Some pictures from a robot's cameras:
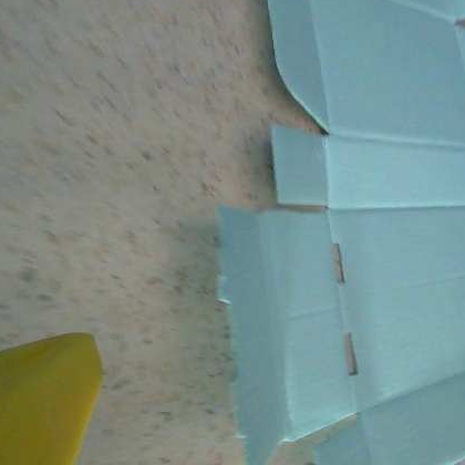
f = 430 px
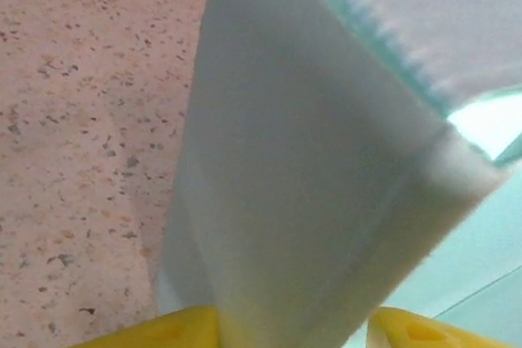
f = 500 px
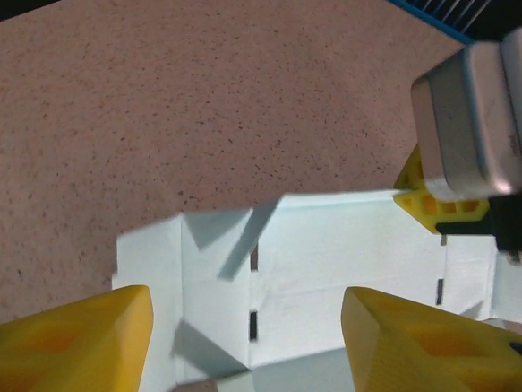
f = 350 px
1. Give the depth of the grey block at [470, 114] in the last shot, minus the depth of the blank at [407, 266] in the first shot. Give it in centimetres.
-15.9 centimetres
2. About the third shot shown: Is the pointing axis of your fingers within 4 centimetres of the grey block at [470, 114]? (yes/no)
no
